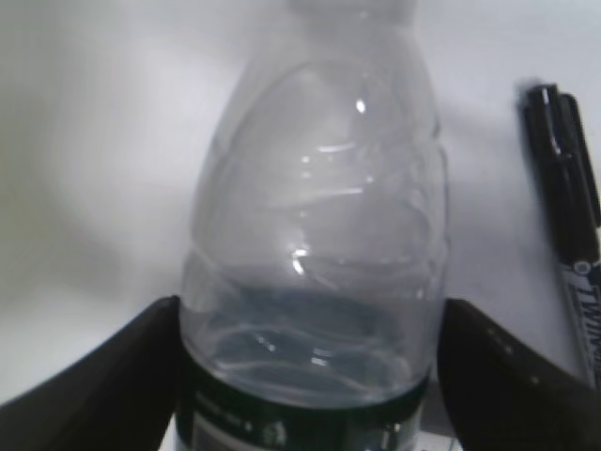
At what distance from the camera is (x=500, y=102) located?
0.126 meters

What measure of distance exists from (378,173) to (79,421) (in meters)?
0.090

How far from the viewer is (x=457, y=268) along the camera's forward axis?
138mm

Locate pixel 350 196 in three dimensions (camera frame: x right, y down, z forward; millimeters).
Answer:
(14, -3, 130)

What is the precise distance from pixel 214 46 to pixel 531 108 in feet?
0.280

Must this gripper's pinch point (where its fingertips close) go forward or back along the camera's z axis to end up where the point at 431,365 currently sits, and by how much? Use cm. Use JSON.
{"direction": "forward", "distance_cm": 1.8}

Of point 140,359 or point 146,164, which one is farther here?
point 146,164

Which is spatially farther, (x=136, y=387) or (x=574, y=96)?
(x=574, y=96)

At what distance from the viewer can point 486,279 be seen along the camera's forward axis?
13.9 cm

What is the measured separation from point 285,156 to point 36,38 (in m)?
0.075

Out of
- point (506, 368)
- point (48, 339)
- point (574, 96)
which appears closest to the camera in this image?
point (506, 368)

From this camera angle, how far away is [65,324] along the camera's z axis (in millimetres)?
149

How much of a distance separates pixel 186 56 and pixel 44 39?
0.128ft

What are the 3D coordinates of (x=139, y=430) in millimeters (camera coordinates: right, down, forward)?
(-32, 44, 93)

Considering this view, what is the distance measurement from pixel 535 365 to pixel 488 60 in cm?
7.9

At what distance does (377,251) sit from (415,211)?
16 mm

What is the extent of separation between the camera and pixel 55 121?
0.133m

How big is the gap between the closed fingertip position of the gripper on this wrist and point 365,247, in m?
0.032

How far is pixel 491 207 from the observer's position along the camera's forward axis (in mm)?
133

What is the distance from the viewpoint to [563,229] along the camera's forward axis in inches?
4.98

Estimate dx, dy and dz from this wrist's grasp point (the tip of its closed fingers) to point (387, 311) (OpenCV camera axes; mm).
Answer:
(23, -5, 15)

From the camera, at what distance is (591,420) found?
0.223 feet

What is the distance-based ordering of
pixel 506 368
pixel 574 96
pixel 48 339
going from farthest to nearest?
pixel 48 339
pixel 574 96
pixel 506 368

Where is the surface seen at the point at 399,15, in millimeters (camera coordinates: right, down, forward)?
(26, -51, 122)

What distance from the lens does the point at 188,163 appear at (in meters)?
0.134

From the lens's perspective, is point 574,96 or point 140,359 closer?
point 140,359

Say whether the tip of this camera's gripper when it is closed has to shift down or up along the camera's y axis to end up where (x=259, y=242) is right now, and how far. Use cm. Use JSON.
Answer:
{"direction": "up", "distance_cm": 2.6}
